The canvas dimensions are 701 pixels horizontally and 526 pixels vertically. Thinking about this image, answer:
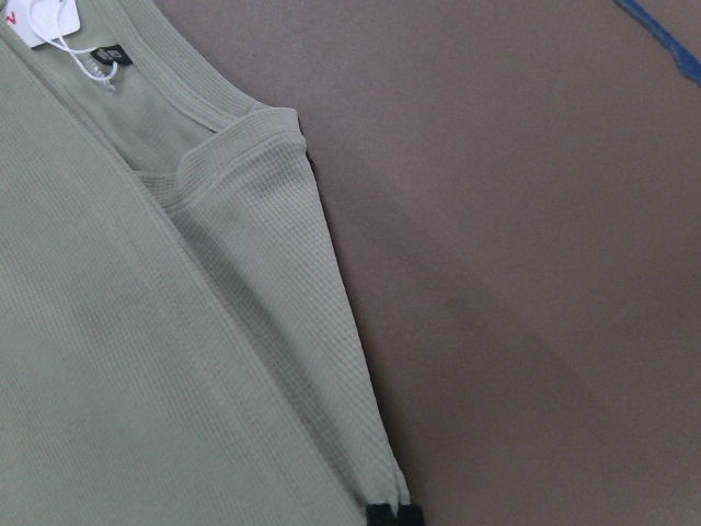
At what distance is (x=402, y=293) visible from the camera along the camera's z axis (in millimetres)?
215

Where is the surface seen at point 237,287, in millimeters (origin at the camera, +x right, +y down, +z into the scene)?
(-52, 12, 230)

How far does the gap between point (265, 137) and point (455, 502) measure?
17.4 cm

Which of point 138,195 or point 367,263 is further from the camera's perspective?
point 138,195

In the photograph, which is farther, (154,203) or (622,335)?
(154,203)

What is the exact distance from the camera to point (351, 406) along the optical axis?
8.03 inches

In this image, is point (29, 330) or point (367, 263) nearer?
point (367, 263)

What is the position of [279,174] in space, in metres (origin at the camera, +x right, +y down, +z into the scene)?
(-0.032, -0.039, 0.228)

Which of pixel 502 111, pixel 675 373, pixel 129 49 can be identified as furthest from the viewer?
pixel 129 49

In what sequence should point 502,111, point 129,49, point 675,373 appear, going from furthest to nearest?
point 129,49 → point 502,111 → point 675,373

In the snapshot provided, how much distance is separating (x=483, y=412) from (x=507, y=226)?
78mm

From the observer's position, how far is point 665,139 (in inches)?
8.43

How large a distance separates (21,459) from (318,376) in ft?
0.50

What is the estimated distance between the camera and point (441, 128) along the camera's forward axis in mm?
226

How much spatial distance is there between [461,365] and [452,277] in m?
0.04

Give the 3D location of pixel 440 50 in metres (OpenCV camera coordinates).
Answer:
(0.041, -0.097, 0.233)

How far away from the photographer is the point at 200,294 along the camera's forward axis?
23.8cm

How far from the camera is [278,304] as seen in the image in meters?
0.22

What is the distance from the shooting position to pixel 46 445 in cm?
24.5

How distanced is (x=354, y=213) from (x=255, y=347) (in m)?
0.08

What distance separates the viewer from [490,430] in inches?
7.96

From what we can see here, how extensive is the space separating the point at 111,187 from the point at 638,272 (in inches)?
9.28

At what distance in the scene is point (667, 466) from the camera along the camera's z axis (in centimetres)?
19.3
